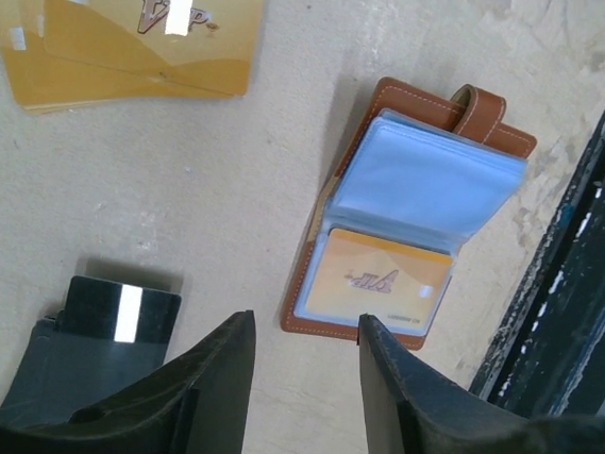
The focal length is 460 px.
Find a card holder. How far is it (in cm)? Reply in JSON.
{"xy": [430, 170], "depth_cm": 24.0}
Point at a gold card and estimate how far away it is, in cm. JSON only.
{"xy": [380, 276], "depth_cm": 27.6}
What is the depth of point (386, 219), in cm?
26.1
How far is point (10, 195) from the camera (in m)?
0.213
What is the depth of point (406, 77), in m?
0.251
